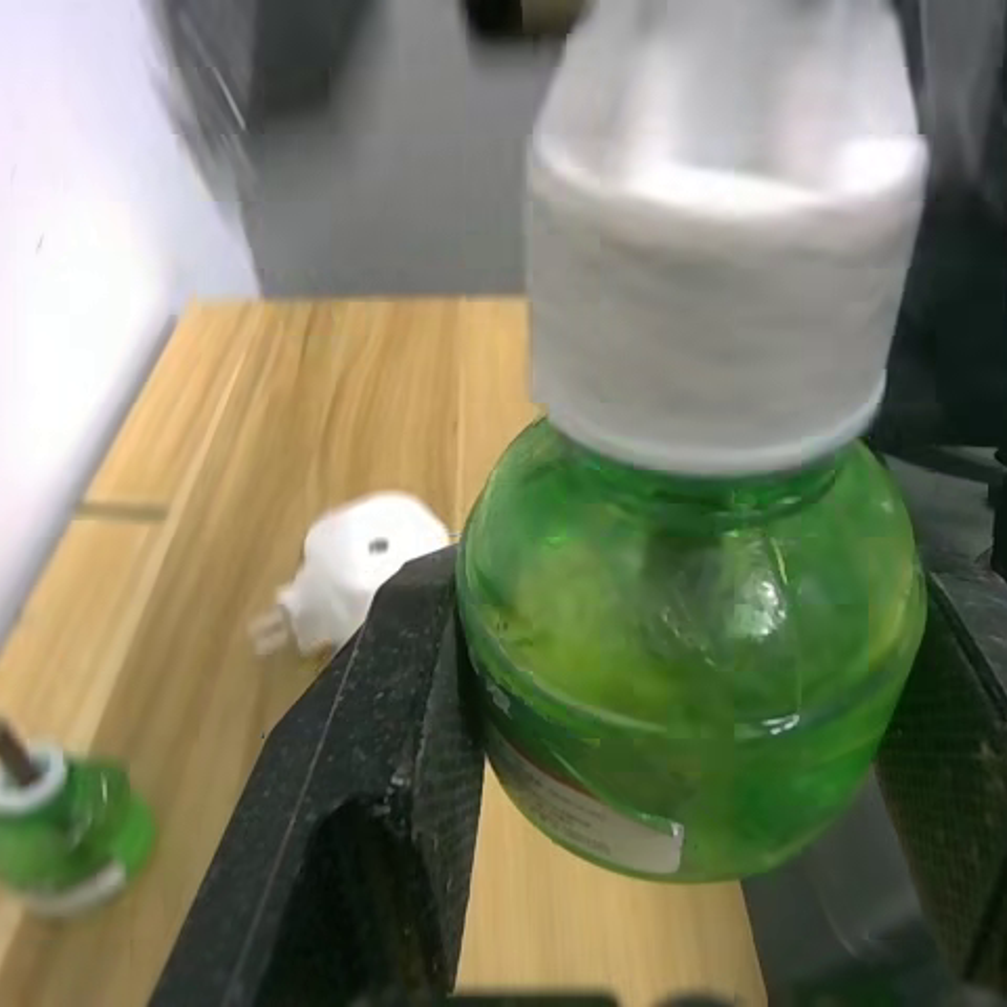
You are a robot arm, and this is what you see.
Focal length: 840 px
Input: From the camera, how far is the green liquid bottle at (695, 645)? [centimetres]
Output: Close to 6.3 cm.
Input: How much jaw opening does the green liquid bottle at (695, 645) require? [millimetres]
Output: 38 mm, roughly.
